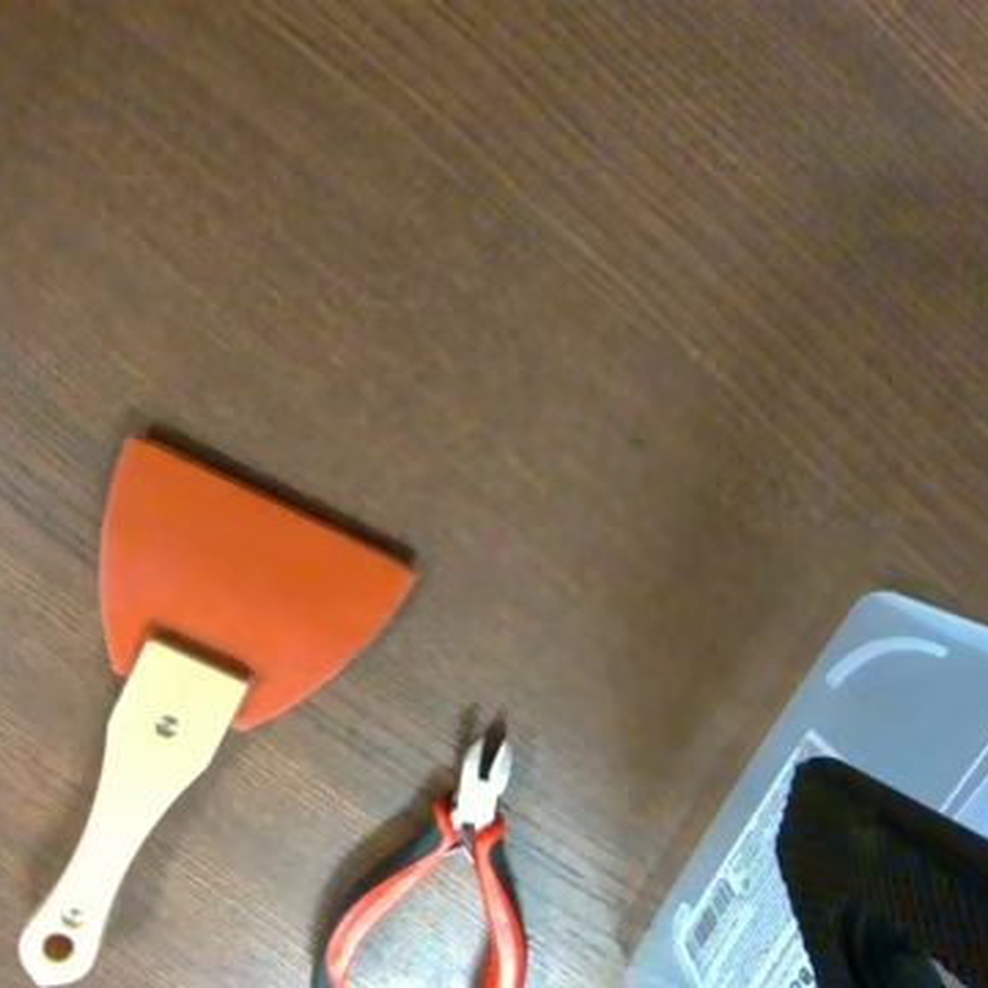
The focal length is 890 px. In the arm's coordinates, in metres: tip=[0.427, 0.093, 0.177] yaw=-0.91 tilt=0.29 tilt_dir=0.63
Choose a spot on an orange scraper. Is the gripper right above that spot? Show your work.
Orange scraper: pixel (251, 594)
Going straight down, the gripper lands at: (360, 504)
Offset right in the image ~ -0.034 m
Offset up in the image ~ -0.027 m
Image right, in the arm's axes = (cos(yaw), sin(yaw)) = (cos(-0.91), sin(-0.91)) = (0.614, -0.790)
Image up, in the arm's axes = (-sin(yaw), cos(yaw)) = (0.790, 0.614)
Move = offset right * image right + offset up * image up = -0.034 * (0.614, -0.790) + (-0.027) * (0.790, 0.614) = (-0.042, 0.010) m
Target = tip + move = (0.427, 0.093) + (-0.042, 0.010) = (0.385, 0.103) m
Length of the move = sqrt((-0.042)**2 + 0.010**2) = 0.043 m
Lined up (within 0.02 m)? 0.043 >= 0.02, so no
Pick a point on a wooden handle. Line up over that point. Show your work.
Wooden handle: pixel (179, 701)
Going straight down, the gripper lands at: (360, 504)
Offset right in the image ~ -0.055 m
Offset up in the image ~ -0.060 m
Image right, in the arm's axes = (cos(yaw), sin(yaw)) = (cos(-0.91), sin(-0.91)) = (0.614, -0.790)
Image up, in the arm's axes = (-sin(yaw), cos(yaw)) = (0.790, 0.614)
Move = offset right * image right + offset up * image up = -0.055 * (0.614, -0.790) + (-0.060) * (0.790, 0.614) = (-0.081, 0.007) m
Target = tip + move = (0.427, 0.093) + (-0.081, 0.007) = (0.346, 0.100) m
Length of the move = sqrt((-0.081)**2 + 0.007**2) = 0.081 m
Lined up before moving (within 0.02 m)? 0.081 >= 0.02, so no
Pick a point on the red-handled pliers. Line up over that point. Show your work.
Red-handled pliers: pixel (465, 827)
Going straight down, the gripper lands at: (360, 504)
Offset right in the image ~ 0.035 m
Offset up in the image ~ -0.108 m
Image right, in the arm's axes = (cos(yaw), sin(yaw)) = (cos(-0.91), sin(-0.91)) = (0.614, -0.790)
Image up, in the arm's axes = (-sin(yaw), cos(yaw)) = (0.790, 0.614)
Move = offset right * image right + offset up * image up = 0.035 * (0.614, -0.790) + (-0.108) * (0.790, 0.614) = (-0.064, -0.094) m
Target = tip + move = (0.427, 0.093) + (-0.064, -0.094) = (0.363, -0.001) m
Length of the move = sqrt((-0.064)**2 + (-0.094)**2) = 0.114 m
Lined up before moving (within 0.02 m)? 0.114 >= 0.02, so no
